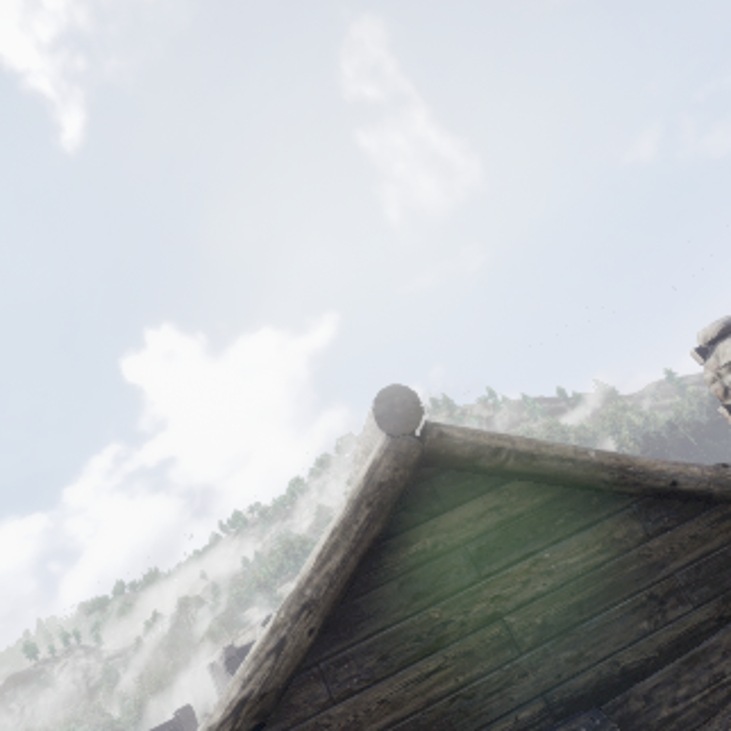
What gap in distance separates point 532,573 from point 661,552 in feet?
3.77

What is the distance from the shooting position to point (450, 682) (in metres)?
5.94

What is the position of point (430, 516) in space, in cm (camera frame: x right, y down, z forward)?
(50, 126, 638)

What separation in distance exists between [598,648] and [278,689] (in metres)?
2.57

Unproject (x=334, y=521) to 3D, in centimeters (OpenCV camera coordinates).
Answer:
(-29, 127, 613)

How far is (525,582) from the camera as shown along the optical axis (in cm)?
631

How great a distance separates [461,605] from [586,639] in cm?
102

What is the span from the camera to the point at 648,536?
260 inches

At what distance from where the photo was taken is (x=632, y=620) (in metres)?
6.33

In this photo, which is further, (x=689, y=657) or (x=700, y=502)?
(x=700, y=502)

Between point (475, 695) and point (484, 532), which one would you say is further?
point (484, 532)

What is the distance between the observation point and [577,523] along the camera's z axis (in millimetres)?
6557

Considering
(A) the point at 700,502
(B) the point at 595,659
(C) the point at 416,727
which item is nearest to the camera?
(C) the point at 416,727

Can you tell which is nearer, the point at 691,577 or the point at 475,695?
the point at 475,695

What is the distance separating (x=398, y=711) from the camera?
19.0ft

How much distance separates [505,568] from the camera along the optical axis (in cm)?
632

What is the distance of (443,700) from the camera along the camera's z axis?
5.88 metres

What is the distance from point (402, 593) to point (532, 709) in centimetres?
125

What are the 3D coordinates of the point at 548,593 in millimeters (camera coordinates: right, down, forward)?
(1443, 1839, 6304)

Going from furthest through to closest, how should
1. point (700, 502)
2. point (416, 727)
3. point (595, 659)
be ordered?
point (700, 502) > point (595, 659) > point (416, 727)

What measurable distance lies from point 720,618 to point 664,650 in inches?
22.8

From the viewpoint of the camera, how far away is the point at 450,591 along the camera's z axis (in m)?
6.18

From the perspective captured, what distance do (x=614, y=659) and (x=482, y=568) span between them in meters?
1.19
